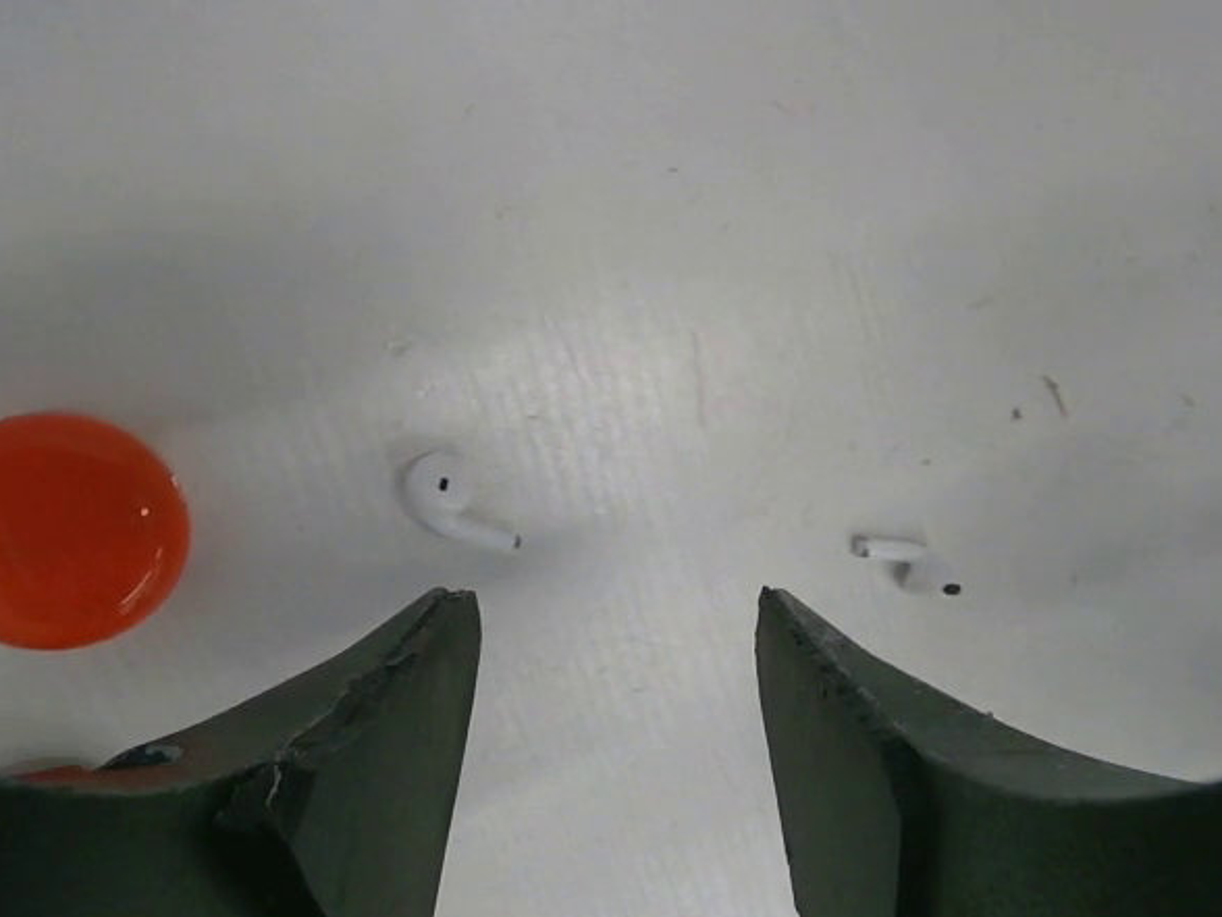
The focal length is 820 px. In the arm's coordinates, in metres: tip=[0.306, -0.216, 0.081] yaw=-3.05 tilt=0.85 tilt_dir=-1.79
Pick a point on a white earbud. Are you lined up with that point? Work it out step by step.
White earbud: pixel (437, 483)
Spot straight below the gripper: (536, 557)
Gap right in the picture ≈ -0.025 m
Gap up in the picture ≈ 0.019 m
Picture right, in the arm's axes = (cos(yaw), sin(yaw)) = (cos(-3.05), sin(-3.05)) = (-0.996, -0.091)
Picture up, in the arm's axes = (-sin(yaw), cos(yaw)) = (0.091, -0.996)
Move = gap right · picture right + gap up · picture up = -0.025 · (-0.996, -0.091) + 0.019 · (0.091, -0.996) = (0.027, -0.017) m
Target = tip + move = (0.306, -0.216) + (0.027, -0.017) = (0.333, -0.233) m
Distance to move = √(0.027² + (-0.017)²) = 0.032 m
Lined up (within 0.02 m)? 0.032 ≥ 0.02, so no
